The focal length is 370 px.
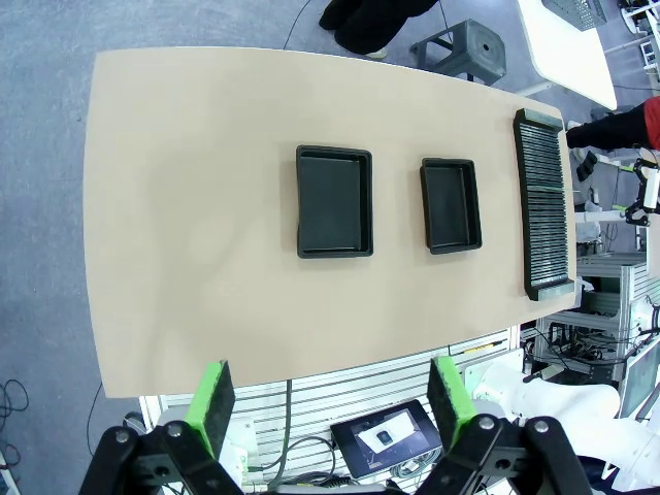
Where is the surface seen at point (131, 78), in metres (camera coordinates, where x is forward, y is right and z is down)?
(0.520, -0.337, -0.295)

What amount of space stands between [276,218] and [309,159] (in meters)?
0.120

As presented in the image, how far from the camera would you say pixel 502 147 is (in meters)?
0.815

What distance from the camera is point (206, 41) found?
1367mm

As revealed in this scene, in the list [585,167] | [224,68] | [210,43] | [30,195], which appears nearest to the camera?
[224,68]

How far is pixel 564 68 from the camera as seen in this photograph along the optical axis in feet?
3.129

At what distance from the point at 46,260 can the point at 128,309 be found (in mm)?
1012

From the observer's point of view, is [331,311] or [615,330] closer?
[331,311]

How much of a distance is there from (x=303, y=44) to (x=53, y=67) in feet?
3.771

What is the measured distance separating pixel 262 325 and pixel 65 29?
63.01 inches

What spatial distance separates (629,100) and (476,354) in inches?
135.91

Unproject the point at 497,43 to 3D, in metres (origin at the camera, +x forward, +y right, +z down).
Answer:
(1.438, 0.789, -0.986)

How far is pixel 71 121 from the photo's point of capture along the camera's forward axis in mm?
1174

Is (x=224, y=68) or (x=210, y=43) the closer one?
(x=224, y=68)

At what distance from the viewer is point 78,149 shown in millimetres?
1196

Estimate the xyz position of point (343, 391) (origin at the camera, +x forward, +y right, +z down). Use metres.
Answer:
(0.828, 0.032, 0.324)

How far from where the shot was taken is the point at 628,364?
130.7cm

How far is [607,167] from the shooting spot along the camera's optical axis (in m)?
2.445

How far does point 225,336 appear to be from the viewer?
1.951ft

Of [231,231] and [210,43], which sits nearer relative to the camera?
[231,231]

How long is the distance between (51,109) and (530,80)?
110.32 inches

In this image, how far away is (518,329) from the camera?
103.4 centimetres

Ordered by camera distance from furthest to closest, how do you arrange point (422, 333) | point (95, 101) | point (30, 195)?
point (30, 195) → point (422, 333) → point (95, 101)
